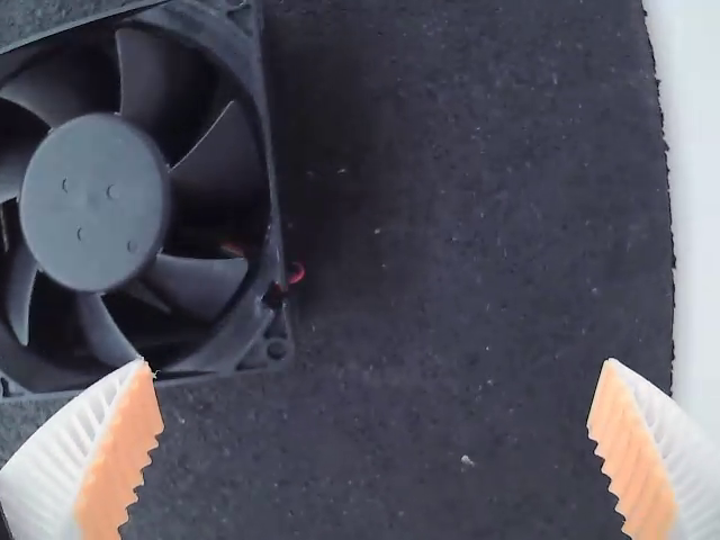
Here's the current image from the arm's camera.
camera depth of the spot at (705,406) ... 7.6 inches
fan (x, y) ... (123,191)
lens-to-spot at (321,343) distance ... 7.2 inches
